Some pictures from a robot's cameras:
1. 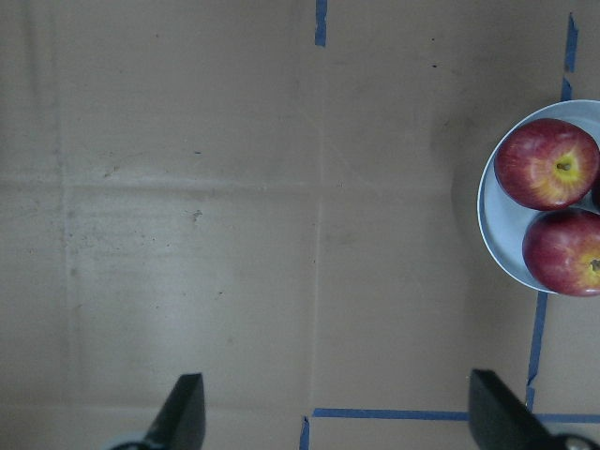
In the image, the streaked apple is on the right.
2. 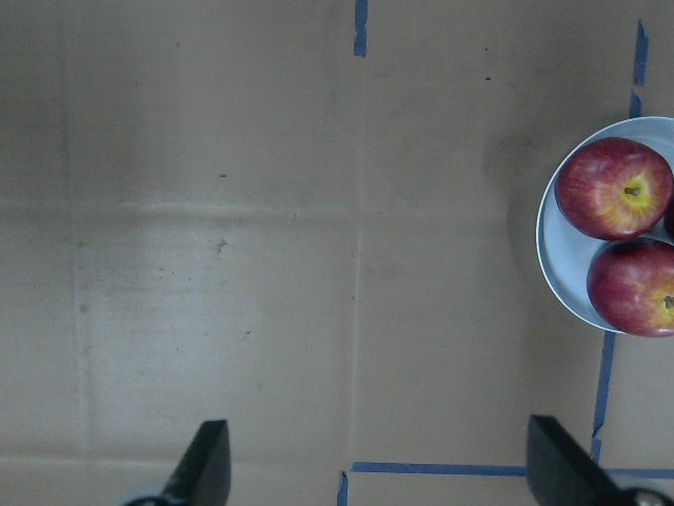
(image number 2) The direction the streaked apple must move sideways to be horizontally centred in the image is left.
